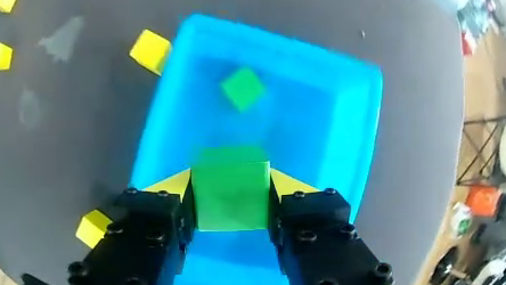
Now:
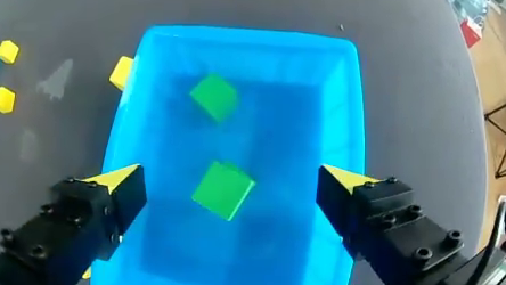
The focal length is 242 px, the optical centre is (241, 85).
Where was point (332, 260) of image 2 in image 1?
hidden
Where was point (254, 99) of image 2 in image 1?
[276, 95]
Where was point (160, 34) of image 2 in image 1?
[198, 27]
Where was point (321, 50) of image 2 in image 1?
[352, 73]
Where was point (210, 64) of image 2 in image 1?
[242, 57]
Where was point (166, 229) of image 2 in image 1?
hidden
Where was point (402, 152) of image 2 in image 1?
[388, 162]
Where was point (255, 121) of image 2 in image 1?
[274, 116]
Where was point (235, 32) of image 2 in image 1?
[280, 41]
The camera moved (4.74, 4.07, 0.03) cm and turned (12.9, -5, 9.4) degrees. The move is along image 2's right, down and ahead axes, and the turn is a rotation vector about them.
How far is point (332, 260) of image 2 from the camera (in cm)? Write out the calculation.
In image 1: hidden, so can't triangulate
Estimated depth ≈ 11.6 cm
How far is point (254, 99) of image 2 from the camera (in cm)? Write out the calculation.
In image 1: (276, 95)
Lens distortion: small
Corrected for the turn = (276, 95) rotated by (-12.9, 5, -9.4) degrees = (305, 143)
Shift in x = 305 - 254 = 51 px
Pixels from centre = 305 - 241 = 64 px
Depth = (focal length × move right - pixels from centre × move ahead) / shift = (242 × 4.74 - 64 × 0.03) / 51 = (1147.08 - 1.92) / 51 = 1145.16 / 51 = 22.5 cm
